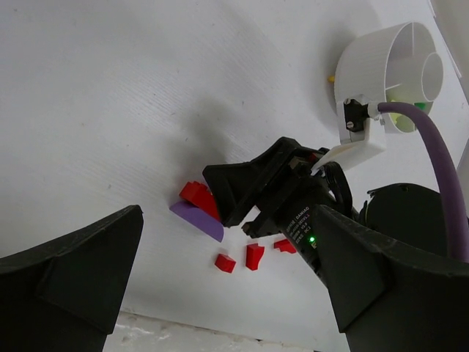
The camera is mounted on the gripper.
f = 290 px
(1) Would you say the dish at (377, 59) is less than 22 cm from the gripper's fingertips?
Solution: no
